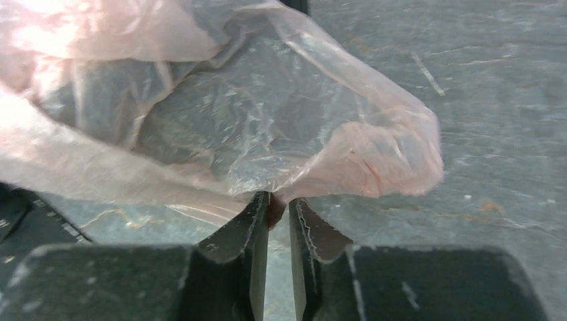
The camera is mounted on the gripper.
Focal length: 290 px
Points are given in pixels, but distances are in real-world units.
What's the straight distance from the spot at (491,103) over to the spot at (278,249)? Tell me briefly. I get 29.0 centimeters.
What depth would a depth sensor at the camera report for the spot at (278,249)? Tell me briefly. Roughly 32.3 centimeters from the viewpoint.
What is the distance between the camera and the spot at (535,87)? Tell me briefly. The spot at (535,87) sits about 31.7 centimeters away.
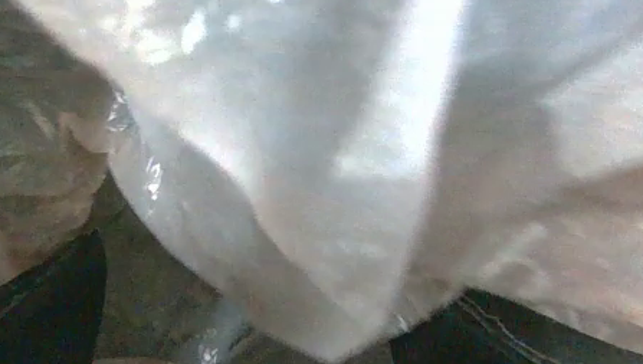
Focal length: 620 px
What's the straight distance from the spot at (518,164) over to the spot at (71,20)? Tell me briefly. I get 7.9 centimeters.
What depth would a depth sensor at the camera report for the spot at (591,239)? Tell me briefly. Roughly 12.3 centimeters from the viewpoint.
What is the distance between the camera and the spot at (71,20)? Tell me briefly. The spot at (71,20) sits about 9.3 centimeters away.
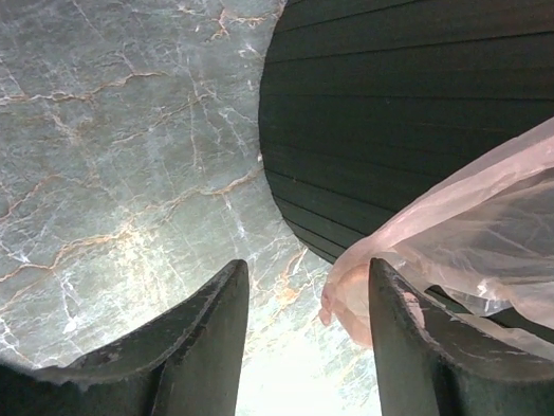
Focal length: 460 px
What's the straight distance from the spot at (353,205) over to the spot at (456,351)? Tell me briefly. I get 9.3 centimeters.
What depth would a depth sensor at the camera report for the spot at (456,351)? Tell me briefly. Roughly 7.5 centimeters from the viewpoint.
What is the distance between the camera and the spot at (290,94)? Tell me briefly. The spot at (290,94) sits about 18.7 centimeters away.
